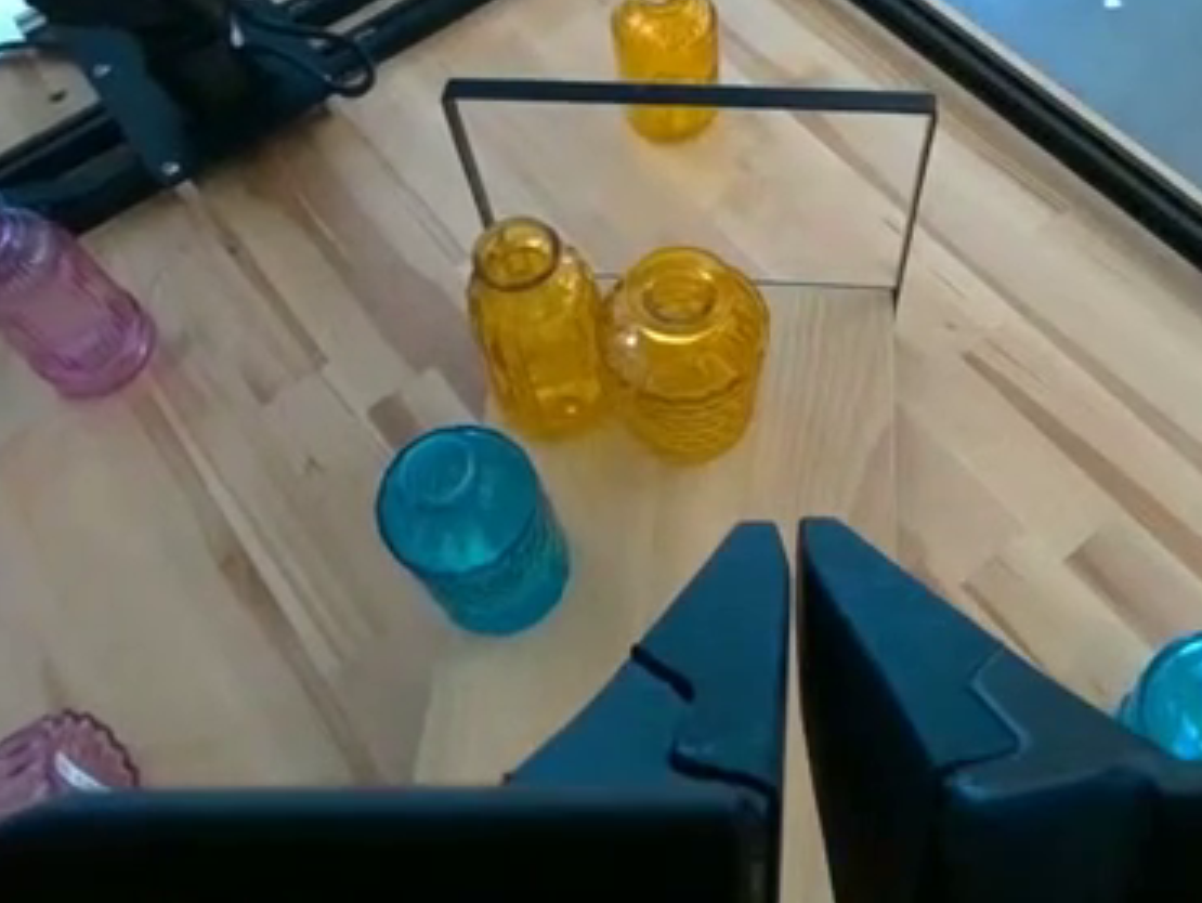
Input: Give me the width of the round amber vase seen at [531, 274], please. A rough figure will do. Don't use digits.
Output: Fifty millimetres.
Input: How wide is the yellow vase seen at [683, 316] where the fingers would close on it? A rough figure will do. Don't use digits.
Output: Sixty-nine millimetres.
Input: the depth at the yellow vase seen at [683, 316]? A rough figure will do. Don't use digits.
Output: Four hundred nineteen millimetres.
